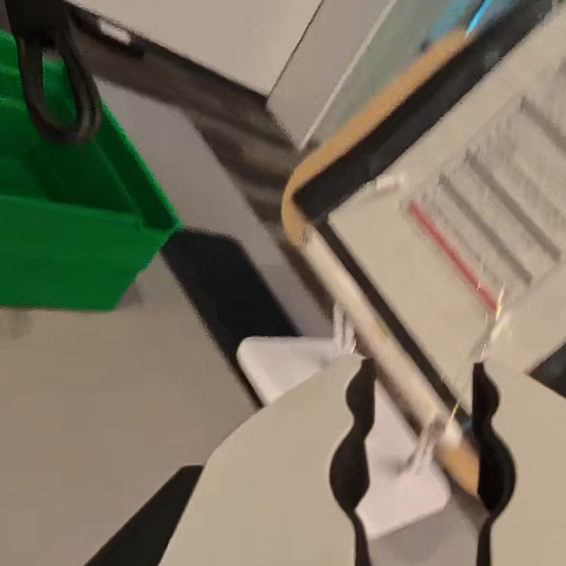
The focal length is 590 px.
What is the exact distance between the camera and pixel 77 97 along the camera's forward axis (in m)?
0.344

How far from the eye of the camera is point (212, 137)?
301.8 cm

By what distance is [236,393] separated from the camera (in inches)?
20.82

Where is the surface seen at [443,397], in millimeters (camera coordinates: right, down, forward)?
(115, 83, 404)

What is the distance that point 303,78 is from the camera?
3.683 meters

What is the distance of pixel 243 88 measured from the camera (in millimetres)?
3871

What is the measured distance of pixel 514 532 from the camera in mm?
72

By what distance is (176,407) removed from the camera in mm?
481

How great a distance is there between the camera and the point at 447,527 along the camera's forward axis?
52.6 cm

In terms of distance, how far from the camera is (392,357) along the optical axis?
1.384ft
